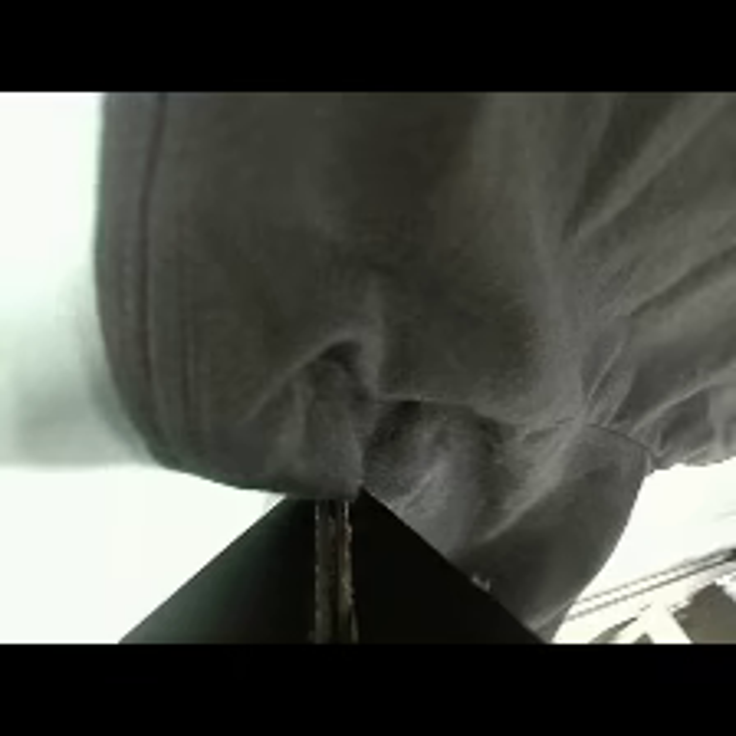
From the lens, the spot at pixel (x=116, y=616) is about 167mm away.
